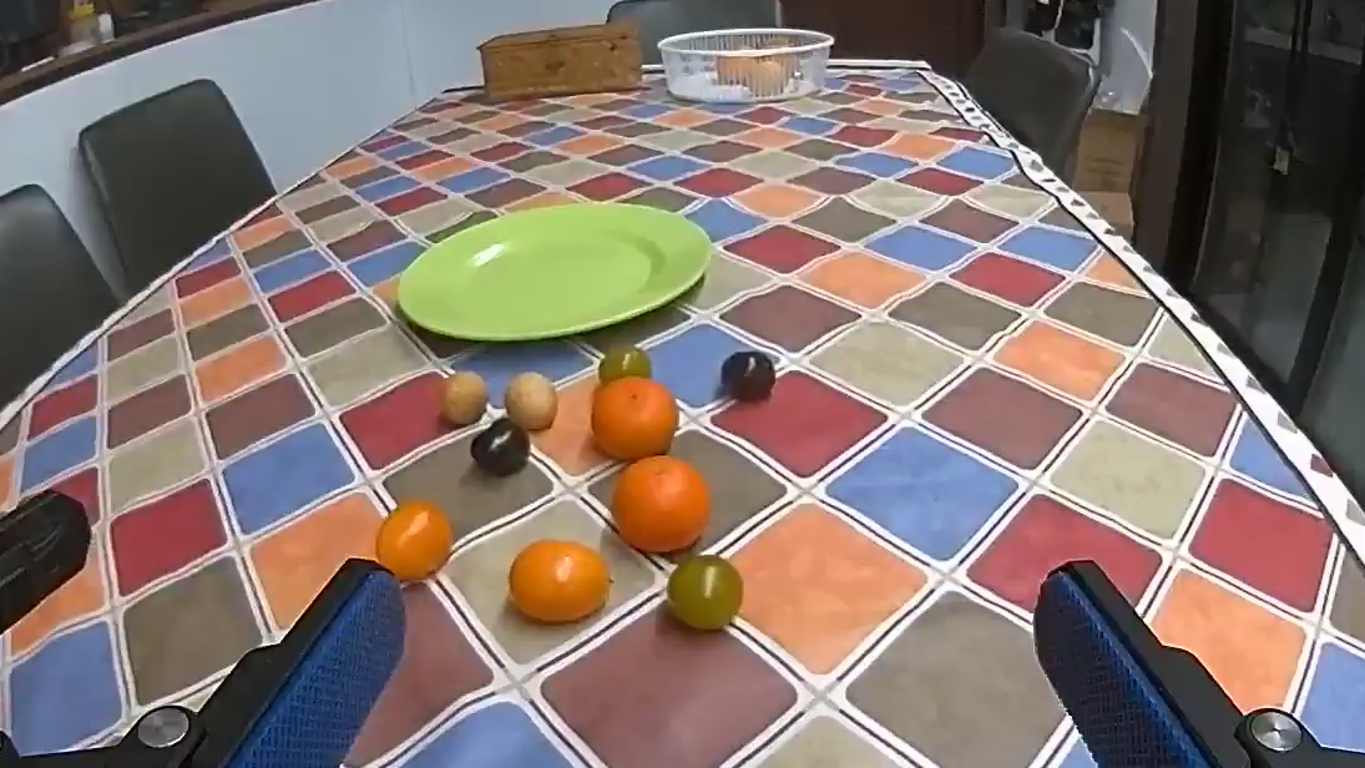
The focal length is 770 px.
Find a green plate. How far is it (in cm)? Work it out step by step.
Location: (574, 267)
Edges: (399, 295), (710, 248)
Apparent span = √((710 - 399)² + (295 - 248)²) = 315 px
Real span ≈ 21.8 cm
Distance = focal length · real span / apparent span = 770 · 21.8 / 315 = 53.3 cm
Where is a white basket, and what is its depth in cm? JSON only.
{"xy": [726, 64], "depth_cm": 100.1}
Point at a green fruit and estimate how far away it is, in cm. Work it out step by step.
Location: (706, 587)
Edges: (667, 588), (742, 596)
Apparent span = √((742 - 667)² + (596 - 588)²) = 75 px
Real span ≈ 2.7 cm
Distance = focal length · real span / apparent span = 770 · 2.7 / 75 = 27.7 cm
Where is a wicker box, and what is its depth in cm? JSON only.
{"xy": [554, 59], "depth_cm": 113.6}
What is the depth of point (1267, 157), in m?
1.49
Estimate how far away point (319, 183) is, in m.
0.85
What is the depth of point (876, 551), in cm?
30.1
